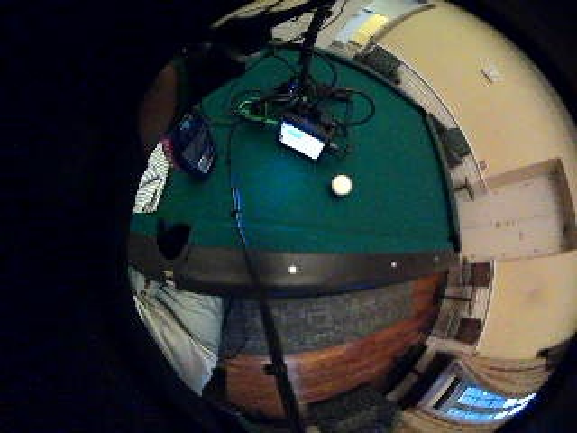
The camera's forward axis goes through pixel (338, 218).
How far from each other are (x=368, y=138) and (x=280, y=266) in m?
0.52

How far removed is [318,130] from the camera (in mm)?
279

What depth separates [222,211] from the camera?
26.1cm

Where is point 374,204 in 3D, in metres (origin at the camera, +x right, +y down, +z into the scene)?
(0.111, -0.043, 0.450)

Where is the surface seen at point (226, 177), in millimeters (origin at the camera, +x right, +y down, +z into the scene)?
(-264, -96, 273)

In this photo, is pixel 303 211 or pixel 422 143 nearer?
pixel 303 211

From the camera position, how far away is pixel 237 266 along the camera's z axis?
231 millimetres

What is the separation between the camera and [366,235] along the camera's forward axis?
41.3 cm

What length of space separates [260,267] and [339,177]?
0.28 metres

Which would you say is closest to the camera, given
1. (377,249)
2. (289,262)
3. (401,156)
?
(289,262)

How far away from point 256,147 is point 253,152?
0.063 feet

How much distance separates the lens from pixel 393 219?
47.7cm

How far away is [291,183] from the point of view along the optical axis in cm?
34.8

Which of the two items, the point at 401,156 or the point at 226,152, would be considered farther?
the point at 401,156

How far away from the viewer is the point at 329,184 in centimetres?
39.3

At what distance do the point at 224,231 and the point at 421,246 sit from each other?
63.1 centimetres

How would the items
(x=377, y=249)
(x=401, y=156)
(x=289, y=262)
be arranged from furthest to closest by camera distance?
(x=401, y=156)
(x=377, y=249)
(x=289, y=262)

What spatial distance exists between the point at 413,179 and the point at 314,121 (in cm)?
49.1

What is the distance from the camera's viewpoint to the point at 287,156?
356mm

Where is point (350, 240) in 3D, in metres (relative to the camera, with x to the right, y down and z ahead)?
(0.032, 0.059, 0.387)

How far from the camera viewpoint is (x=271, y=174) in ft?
1.08

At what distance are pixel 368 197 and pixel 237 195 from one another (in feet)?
1.19

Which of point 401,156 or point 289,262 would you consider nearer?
point 289,262
